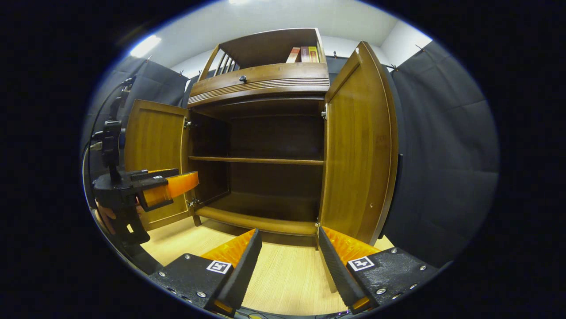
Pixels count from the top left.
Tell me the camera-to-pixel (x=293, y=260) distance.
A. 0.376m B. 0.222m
A
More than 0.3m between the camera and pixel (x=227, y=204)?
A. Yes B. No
A
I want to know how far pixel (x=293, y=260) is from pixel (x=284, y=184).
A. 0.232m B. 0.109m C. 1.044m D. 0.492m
D
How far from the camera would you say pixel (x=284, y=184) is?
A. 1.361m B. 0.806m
B
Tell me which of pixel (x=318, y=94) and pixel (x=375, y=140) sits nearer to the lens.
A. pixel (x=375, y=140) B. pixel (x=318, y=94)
A
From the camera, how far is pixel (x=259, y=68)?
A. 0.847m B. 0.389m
B
